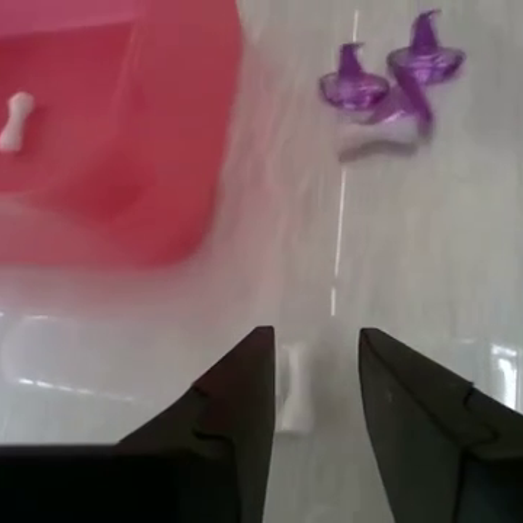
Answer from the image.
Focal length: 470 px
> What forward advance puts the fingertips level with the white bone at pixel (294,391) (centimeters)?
1.7
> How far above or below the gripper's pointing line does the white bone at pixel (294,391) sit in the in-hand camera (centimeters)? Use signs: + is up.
-2.4
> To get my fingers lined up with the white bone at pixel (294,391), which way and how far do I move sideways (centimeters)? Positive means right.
-0.5
